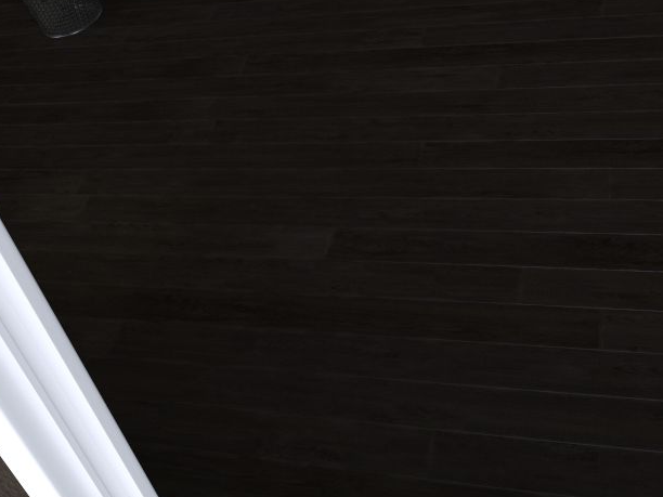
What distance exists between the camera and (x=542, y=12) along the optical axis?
2.88 metres

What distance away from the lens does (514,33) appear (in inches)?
112

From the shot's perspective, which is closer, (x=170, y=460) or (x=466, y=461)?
(x=466, y=461)

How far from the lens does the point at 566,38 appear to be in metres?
2.76

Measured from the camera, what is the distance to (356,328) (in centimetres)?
216

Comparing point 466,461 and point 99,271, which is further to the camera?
point 99,271

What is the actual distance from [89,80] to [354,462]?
1763 mm

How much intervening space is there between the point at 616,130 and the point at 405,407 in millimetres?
953

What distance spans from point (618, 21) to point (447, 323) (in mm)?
1183

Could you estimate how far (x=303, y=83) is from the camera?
2864 mm

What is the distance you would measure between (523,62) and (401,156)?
1.61 feet

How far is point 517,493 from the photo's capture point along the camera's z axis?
1829 mm

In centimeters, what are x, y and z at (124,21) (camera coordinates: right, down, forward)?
(-75, -82, 337)

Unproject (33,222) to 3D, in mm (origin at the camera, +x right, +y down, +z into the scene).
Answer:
(-841, -71, 2654)

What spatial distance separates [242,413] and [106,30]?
5.96 feet

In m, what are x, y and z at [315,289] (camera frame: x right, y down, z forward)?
(-0.04, 0.10, 2.27)

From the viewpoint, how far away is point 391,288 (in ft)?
7.31

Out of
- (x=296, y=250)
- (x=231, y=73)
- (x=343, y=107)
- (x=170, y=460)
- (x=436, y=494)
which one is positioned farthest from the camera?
(x=231, y=73)

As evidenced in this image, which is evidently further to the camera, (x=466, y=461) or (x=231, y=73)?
(x=231, y=73)

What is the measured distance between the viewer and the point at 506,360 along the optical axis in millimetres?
2033

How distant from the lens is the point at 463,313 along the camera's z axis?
2.14m

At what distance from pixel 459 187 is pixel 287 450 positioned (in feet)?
2.69

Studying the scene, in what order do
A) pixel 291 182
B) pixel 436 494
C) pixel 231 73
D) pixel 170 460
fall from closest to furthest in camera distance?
pixel 436 494 < pixel 170 460 < pixel 291 182 < pixel 231 73
